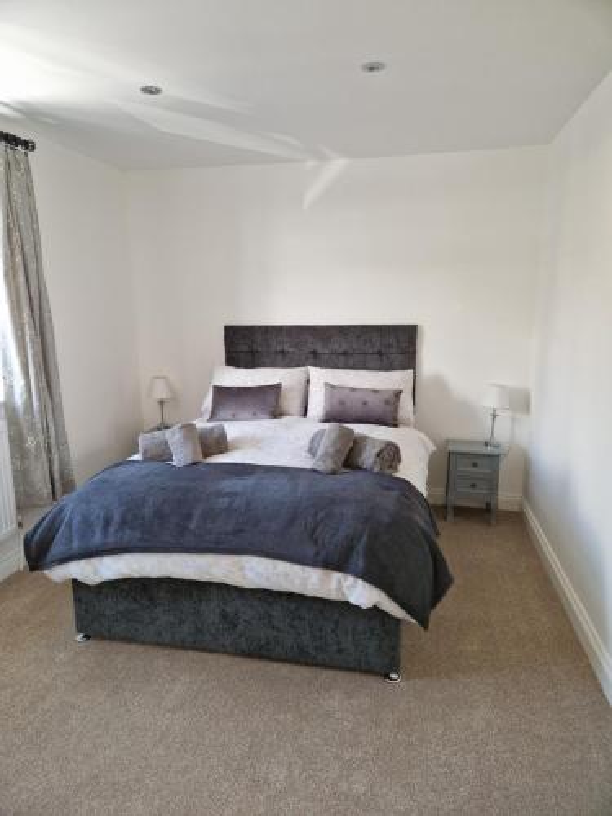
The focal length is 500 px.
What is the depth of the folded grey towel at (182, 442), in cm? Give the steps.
Opposite edges: (180, 423), (190, 465)
True span ≈ 22.4 cm
Span in the image = √((190 − 180)² + (465 − 423)²) = 43 px
Distance from the camera = focal length × true span / span in the image = 500 × 22.4 / 43 = 260.5 cm
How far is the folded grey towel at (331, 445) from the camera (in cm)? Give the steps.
Opposite edges: (332, 423), (332, 473)
True span ≈ 25.3 cm
Span in the image = 473 − 423 = 50 px
Distance from the camera = focal length × true span / span in the image = 500 × 25.3 / 50 = 253.0 cm
